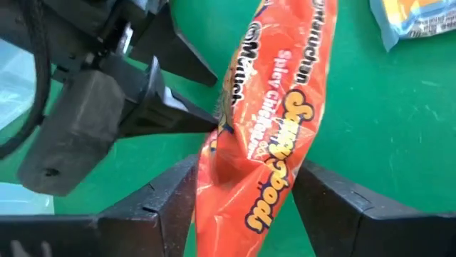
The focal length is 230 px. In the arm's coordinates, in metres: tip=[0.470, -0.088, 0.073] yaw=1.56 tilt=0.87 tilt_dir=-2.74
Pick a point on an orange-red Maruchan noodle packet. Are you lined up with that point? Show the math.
Orange-red Maruchan noodle packet: pixel (274, 107)
Going straight down, the gripper lands at: (248, 167)
Offset right in the image ≈ 0.019 m
Offset up in the image ≈ 0.018 m
Image right, in the arm's axes = (cos(yaw), sin(yaw)) = (cos(1.56), sin(1.56)) = (0.011, 1.000)
Image up, in the arm's axes = (-sin(yaw), cos(yaw)) = (-1.000, 0.011)
Move = offset right × image right + offset up × image up = 0.019 × (0.011, 1.000) + 0.018 × (-1.000, 0.011) = (-0.018, 0.019) m
New position = tip + move = (0.470, -0.088) + (-0.018, 0.019) = (0.452, -0.069) m
Distance to move = √((-0.018)² + 0.019²) = 0.026 m
Lined up (within 0.02 m)? 0.026 ≥ 0.02, so no
